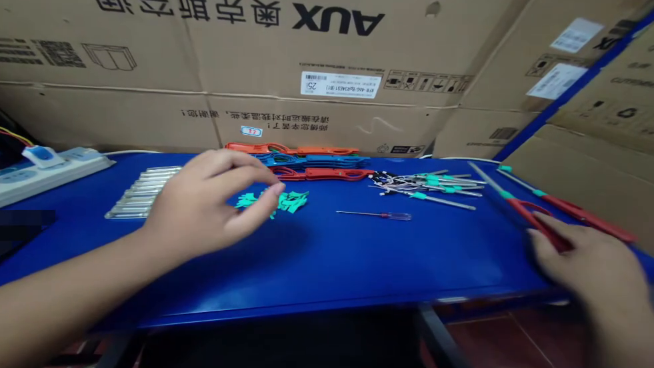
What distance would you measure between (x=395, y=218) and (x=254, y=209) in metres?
0.26

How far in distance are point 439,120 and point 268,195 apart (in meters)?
0.49

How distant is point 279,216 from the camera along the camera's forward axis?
1.130 feet

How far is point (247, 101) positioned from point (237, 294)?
401 millimetres

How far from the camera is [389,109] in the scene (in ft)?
1.44

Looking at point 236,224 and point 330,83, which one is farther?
point 330,83

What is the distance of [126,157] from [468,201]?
70.8cm

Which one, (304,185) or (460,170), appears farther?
(460,170)

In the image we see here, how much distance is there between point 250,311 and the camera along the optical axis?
240 millimetres

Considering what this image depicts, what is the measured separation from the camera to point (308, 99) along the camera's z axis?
400 millimetres

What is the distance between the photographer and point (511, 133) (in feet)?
1.90

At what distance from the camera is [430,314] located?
1.298 feet

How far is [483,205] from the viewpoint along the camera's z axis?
1.439 feet

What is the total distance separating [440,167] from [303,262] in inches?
20.20

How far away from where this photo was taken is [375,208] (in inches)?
15.27

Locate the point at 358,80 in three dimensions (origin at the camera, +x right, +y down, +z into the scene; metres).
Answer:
(0.056, -0.247, 0.381)

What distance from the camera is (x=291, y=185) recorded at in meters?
0.41

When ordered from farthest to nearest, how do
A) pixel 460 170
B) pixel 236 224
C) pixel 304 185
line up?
pixel 460 170, pixel 304 185, pixel 236 224

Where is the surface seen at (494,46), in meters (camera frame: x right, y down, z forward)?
(0.290, -0.316, 0.382)

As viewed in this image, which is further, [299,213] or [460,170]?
[460,170]

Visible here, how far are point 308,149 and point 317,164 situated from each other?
64 millimetres

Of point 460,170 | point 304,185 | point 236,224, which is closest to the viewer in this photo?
point 236,224

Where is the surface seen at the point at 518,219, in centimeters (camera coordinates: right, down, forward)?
(35.7, 8.6, 42.7)
